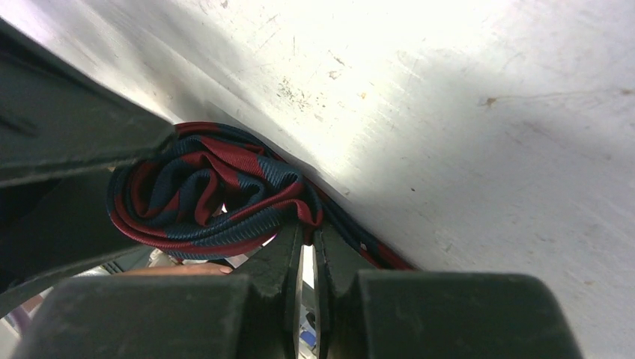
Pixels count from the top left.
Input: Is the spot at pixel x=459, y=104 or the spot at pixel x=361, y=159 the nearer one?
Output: The spot at pixel x=459, y=104.
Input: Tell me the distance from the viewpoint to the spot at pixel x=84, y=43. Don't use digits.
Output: Twenty-one centimetres.
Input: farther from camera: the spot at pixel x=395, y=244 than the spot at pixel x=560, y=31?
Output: Yes.
